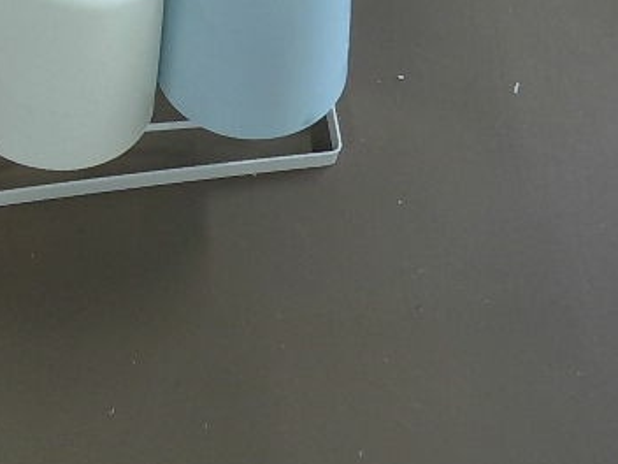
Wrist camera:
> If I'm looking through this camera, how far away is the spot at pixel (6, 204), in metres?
Maybe 0.376 m.
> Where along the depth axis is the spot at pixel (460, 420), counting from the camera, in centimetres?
37.3 cm.
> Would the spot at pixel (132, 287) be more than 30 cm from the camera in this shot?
Yes.
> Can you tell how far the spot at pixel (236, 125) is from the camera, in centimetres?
That's 30.4 cm.
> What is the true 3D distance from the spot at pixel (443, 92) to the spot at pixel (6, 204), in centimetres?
Close to 22.2 cm.
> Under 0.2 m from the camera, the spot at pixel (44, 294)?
No.
